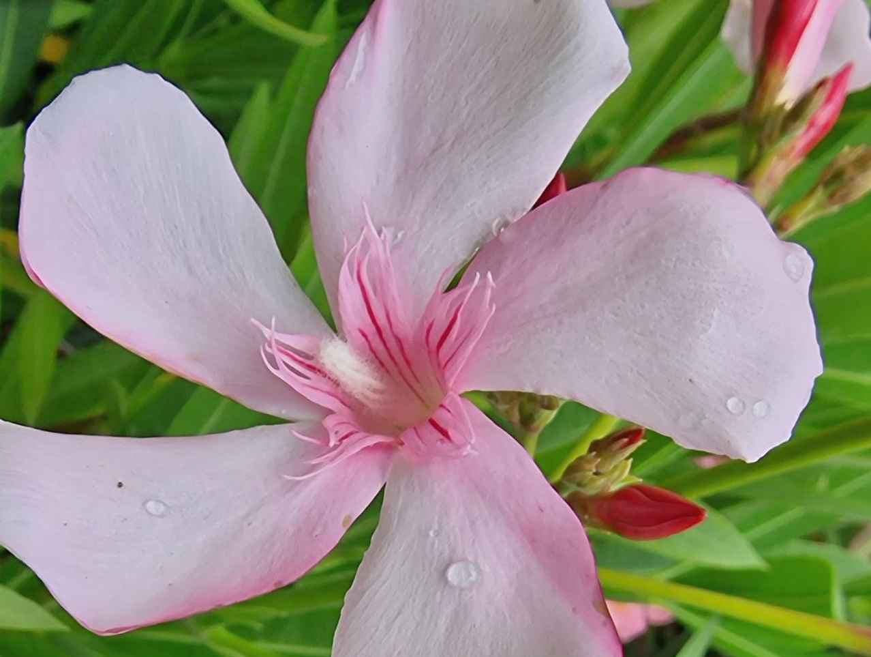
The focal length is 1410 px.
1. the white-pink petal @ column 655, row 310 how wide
about 0.015m
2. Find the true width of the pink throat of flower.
about 0.015m
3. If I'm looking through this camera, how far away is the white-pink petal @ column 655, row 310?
about 0.083m
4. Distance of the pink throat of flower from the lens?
about 0.094m
